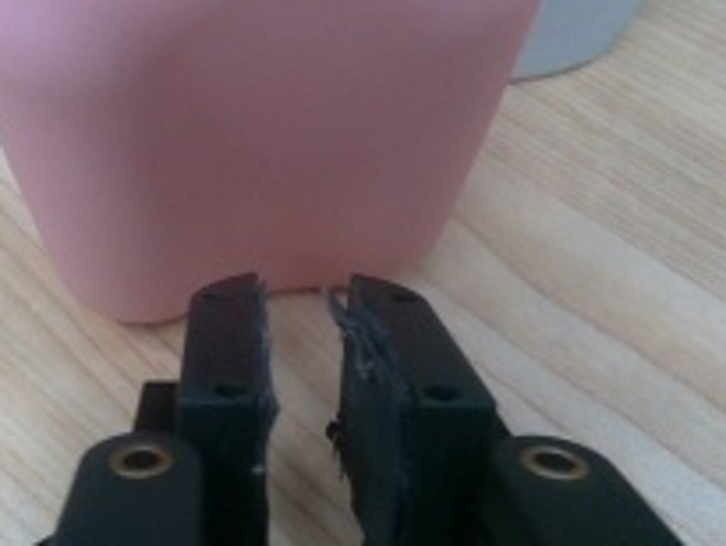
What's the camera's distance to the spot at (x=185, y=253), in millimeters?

95 mm.

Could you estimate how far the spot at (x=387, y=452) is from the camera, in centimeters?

8.0 cm.

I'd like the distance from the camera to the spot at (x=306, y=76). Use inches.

3.5 in.

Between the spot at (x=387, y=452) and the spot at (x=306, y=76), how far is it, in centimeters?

4.2 cm.

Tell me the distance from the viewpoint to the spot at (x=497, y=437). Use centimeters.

7.9 cm.

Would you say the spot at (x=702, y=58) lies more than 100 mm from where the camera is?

Yes.

